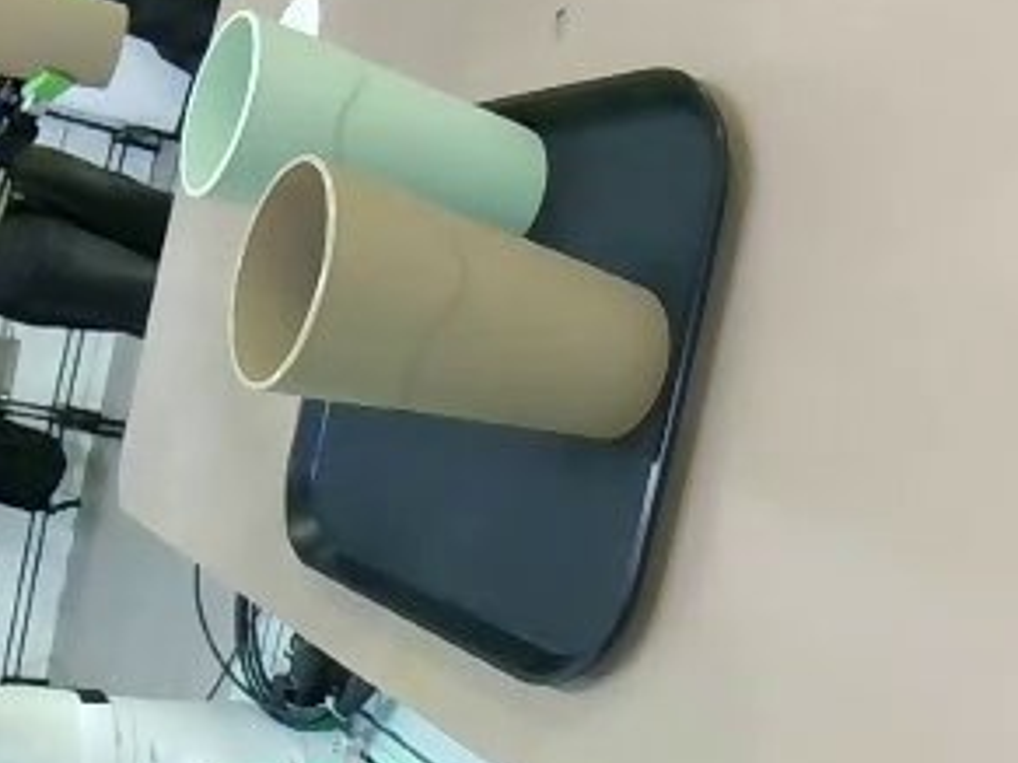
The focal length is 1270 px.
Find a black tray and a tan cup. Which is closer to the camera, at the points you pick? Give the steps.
Black tray: pixel (491, 533), depth ~ 59.0 cm
Tan cup: pixel (383, 299), depth ~ 42.3 cm
Compare the depths: 42.3 < 59.0
Answer: tan cup
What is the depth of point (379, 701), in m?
0.96
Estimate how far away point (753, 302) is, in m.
0.45
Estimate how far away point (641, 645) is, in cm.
48.6
